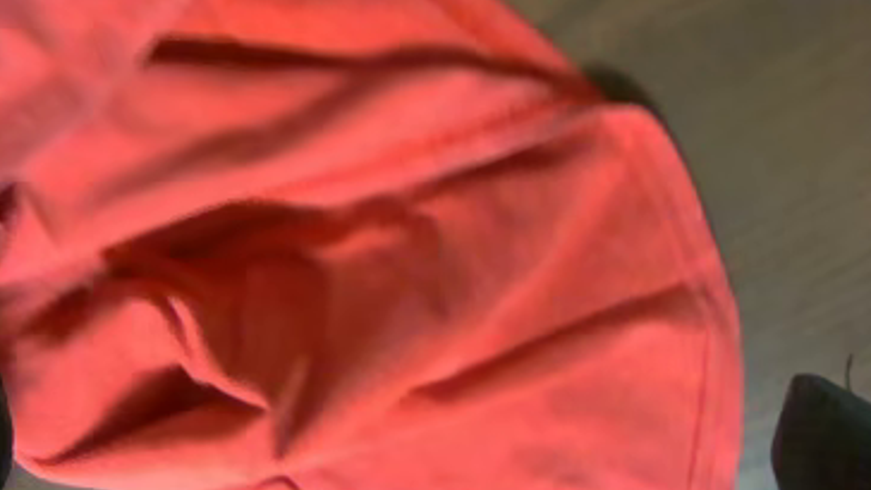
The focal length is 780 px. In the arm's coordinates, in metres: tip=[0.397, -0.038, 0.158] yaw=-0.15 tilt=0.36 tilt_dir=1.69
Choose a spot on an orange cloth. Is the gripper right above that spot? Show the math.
Orange cloth: at (130, 142)
Spot straight below the gripper: (444, 220)
Offset right in the image ~ -0.092 m
Offset up in the image ~ 0.026 m
Image right, in the arm's axes = (cos(yaw), sin(yaw)) = (cos(-0.15), sin(-0.15)) = (0.989, -0.149)
Image up, in the arm's axes = (-sin(yaw), cos(yaw)) = (0.149, 0.989)
Move = offset right * image right + offset up * image up = -0.092 * (0.989, -0.149) + 0.026 * (0.149, 0.989) = (-0.087, 0.039) m
New position = tip + move = (0.397, -0.038) + (-0.087, 0.039) = (0.310, 0.001) m
Distance to move = sqrt((-0.087)**2 + 0.039**2) = 0.095 m
Lined up (within 0.02 m)? 0.095 >= 0.02, so no
